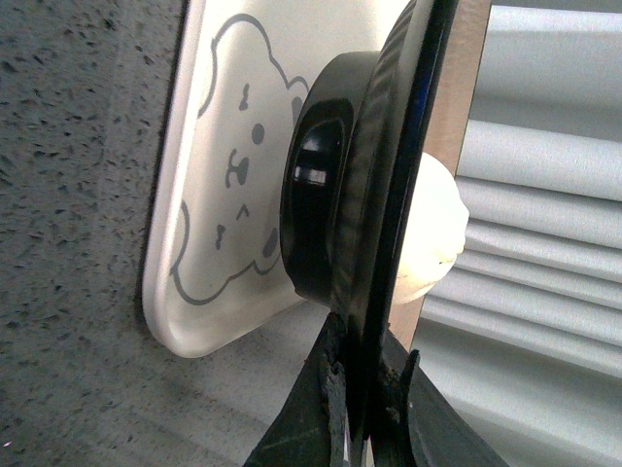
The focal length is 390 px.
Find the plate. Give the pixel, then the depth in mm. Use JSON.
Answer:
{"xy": [389, 195], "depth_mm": 65}

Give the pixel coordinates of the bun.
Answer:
(436, 224)

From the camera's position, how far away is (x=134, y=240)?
0.391 ft

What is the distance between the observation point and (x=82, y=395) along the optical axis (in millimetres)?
114

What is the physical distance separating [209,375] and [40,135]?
5.24 inches

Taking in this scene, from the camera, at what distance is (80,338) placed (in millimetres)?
109

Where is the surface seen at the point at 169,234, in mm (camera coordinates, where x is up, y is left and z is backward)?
(1, 42, -114)

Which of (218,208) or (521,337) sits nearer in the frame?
(218,208)

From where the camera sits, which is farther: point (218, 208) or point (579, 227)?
point (579, 227)

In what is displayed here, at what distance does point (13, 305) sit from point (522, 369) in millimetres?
415

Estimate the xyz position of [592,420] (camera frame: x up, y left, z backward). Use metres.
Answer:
(-0.162, -0.249, -0.340)

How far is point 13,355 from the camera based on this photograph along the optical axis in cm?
9.1

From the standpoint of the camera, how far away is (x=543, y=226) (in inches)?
13.24

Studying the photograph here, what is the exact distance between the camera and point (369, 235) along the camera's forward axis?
0.233 ft

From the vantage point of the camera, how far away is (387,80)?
0.252 ft

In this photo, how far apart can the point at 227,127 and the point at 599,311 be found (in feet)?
1.134

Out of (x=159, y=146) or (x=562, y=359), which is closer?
(x=159, y=146)

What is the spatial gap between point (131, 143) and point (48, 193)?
28mm

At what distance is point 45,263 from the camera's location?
94 millimetres
